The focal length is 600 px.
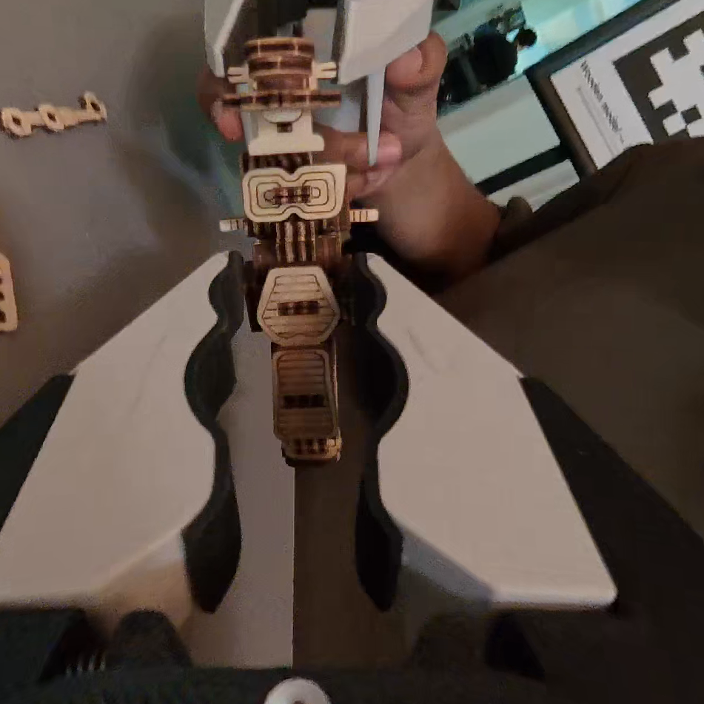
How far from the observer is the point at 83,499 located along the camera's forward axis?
73mm

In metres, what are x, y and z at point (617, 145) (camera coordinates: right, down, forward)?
(0.324, -0.264, 0.754)

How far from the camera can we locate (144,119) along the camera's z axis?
0.23 meters

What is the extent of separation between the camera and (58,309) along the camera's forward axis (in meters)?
0.17

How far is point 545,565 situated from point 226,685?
37 millimetres

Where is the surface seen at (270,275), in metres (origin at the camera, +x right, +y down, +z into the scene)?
(-0.019, -0.018, 0.128)

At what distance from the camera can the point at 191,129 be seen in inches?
10.60

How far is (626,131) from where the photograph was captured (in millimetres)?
748

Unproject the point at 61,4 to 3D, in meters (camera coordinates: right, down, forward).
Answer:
(-0.112, -0.134, 0.210)

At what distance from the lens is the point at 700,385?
256 mm

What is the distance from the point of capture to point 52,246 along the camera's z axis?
0.17 m

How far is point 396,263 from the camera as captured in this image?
412 mm

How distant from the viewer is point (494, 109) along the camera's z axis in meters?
3.00
